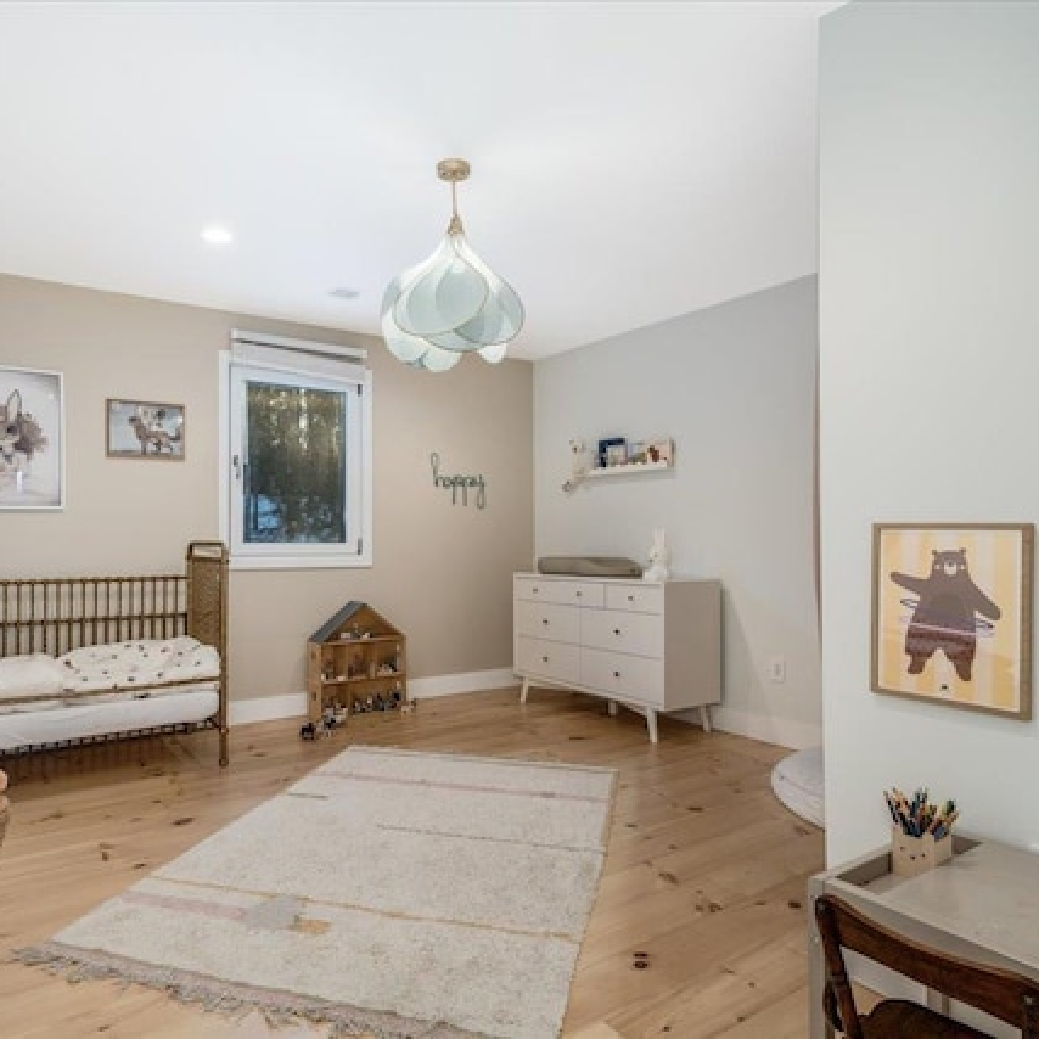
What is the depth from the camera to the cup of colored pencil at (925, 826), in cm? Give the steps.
Opposite edges: (917, 789), (917, 875)
Real size across the view ≈ 18.0 cm
Apparent size = 875 − 789 = 86 px
Focal length ≈ 720 px
Distance from the camera = focal length × real size / apparent size = 720 × 18.0 / 86 = 150.7 cm
